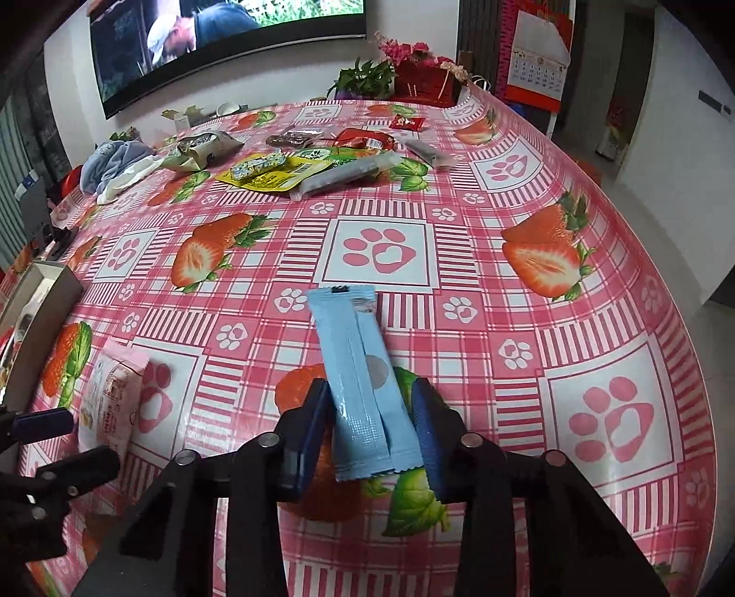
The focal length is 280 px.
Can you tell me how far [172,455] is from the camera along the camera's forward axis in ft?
0.344

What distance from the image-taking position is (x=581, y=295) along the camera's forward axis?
0.447ft

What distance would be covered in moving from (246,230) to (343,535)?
0.686 feet

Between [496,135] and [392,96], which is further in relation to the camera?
[392,96]

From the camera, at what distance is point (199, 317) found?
6.05 inches

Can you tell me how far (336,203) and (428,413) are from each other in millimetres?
182

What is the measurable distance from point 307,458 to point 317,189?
8.24 inches

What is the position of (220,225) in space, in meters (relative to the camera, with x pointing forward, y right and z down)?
(0.208, -0.127, -0.075)

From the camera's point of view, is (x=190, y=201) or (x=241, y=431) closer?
(x=241, y=431)

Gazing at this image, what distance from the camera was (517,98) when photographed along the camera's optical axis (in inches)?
40.84

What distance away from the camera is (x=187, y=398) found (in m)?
0.123

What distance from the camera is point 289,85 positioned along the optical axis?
1.112 meters

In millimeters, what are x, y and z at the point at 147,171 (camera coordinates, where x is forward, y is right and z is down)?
(321, -376, -240)

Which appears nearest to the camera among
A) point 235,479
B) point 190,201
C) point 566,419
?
point 235,479

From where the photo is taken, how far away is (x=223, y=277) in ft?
0.569

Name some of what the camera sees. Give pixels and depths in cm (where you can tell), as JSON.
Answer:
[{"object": "crumpled blue cloth", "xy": [115, 161]}, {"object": "light blue stick sachet", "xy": [363, 391], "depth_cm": 11.5}]

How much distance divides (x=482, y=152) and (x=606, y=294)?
0.759 ft

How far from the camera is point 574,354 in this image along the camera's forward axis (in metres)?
0.125
